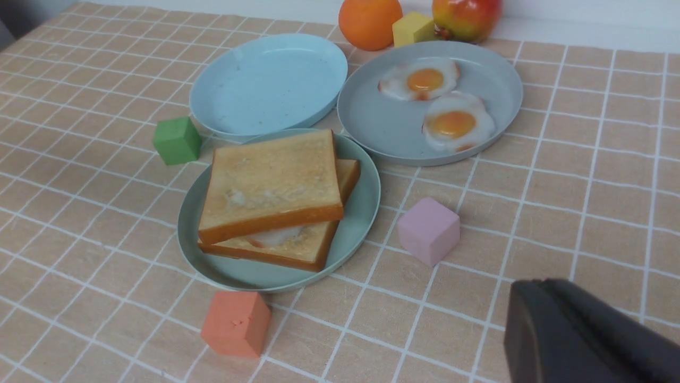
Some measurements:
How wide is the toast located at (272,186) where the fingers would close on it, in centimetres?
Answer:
It's about 11.4 cm across.
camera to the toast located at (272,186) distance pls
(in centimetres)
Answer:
Its depth is about 40.9 cm.
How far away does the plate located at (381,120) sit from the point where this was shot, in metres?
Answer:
The camera is 0.505 m from the plate located at (381,120).
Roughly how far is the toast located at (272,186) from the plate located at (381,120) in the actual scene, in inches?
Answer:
I'd say 6.1 in.
